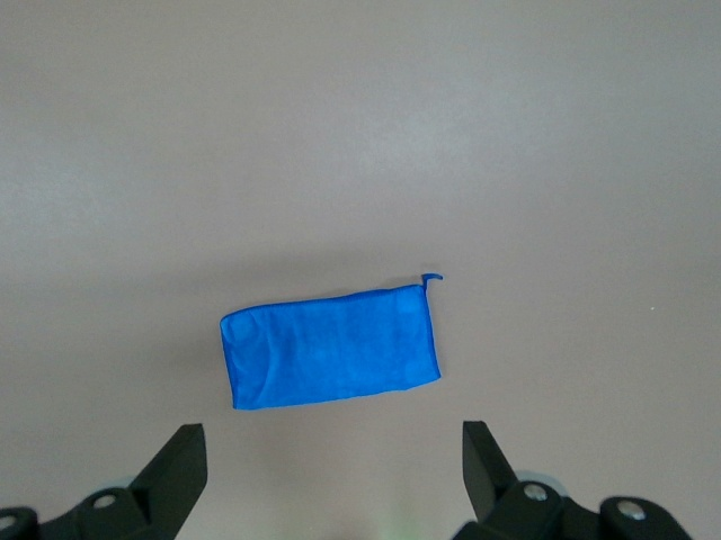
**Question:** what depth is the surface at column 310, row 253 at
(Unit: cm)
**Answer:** 58.4

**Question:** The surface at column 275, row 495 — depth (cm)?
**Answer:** 64.9

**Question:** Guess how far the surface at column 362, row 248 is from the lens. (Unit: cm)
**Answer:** 58.1

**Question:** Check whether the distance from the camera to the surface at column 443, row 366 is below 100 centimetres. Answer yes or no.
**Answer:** yes

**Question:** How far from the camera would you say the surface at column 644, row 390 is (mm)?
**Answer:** 613

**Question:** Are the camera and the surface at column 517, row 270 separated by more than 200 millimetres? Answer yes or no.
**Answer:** yes

